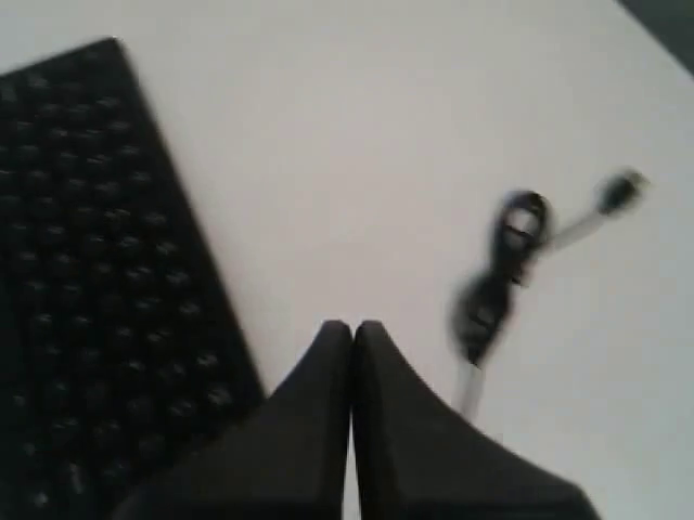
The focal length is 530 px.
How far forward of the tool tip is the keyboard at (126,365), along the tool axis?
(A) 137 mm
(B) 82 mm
(A)
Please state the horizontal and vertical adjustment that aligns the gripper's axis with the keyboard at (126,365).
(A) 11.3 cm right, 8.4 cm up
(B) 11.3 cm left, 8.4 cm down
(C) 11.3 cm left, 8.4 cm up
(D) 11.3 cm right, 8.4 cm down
(B)
